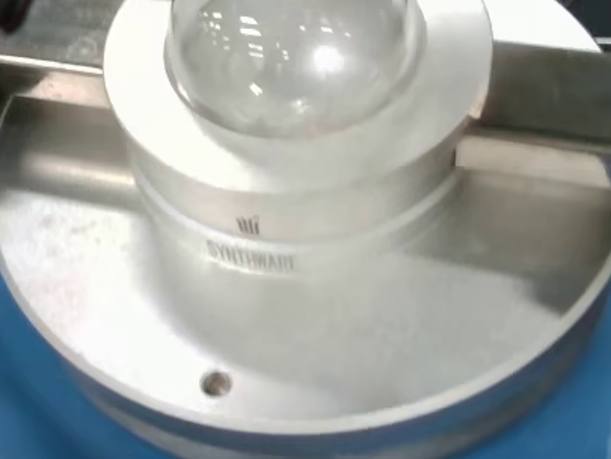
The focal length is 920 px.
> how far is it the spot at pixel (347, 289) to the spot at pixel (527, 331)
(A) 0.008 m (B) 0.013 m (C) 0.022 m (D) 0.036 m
(D) 0.036 m
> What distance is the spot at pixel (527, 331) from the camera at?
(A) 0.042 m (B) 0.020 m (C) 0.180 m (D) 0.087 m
(C) 0.180 m
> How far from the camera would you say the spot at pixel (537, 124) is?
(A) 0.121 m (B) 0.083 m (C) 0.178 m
(C) 0.178 m
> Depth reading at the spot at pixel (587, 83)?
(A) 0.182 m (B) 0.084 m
(A) 0.182 m
